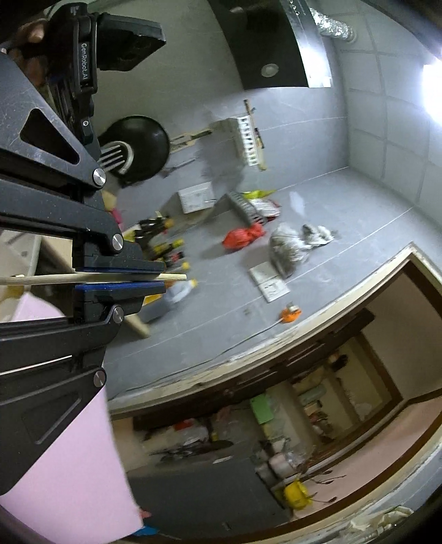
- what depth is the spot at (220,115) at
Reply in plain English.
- Looks like 76.3 centimetres.
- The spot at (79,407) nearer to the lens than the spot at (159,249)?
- Yes.
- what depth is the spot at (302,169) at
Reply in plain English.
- Approximately 109.4 centimetres.
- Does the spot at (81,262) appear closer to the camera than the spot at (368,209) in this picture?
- Yes.
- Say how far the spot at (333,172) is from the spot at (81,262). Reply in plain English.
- About 156.0 centimetres.
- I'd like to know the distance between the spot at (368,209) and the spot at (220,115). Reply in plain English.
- The distance is about 88.9 centimetres.
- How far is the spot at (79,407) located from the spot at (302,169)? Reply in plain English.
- My estimate is 139.0 centimetres.
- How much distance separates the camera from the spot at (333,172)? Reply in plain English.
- The camera is 114.8 centimetres from the spot at (333,172).
